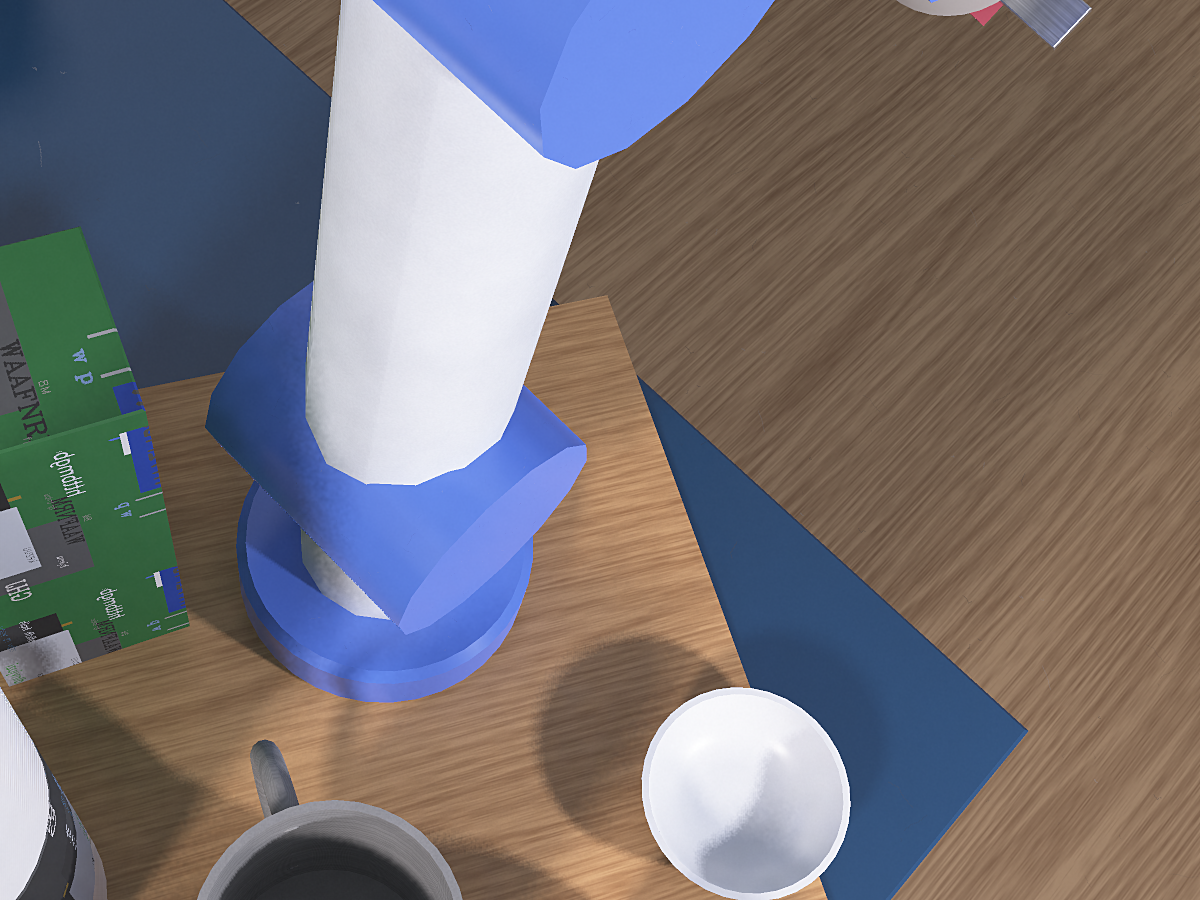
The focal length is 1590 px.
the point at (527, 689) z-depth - 679 mm.
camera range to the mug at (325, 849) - 592 mm.
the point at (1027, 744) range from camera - 1467 mm.
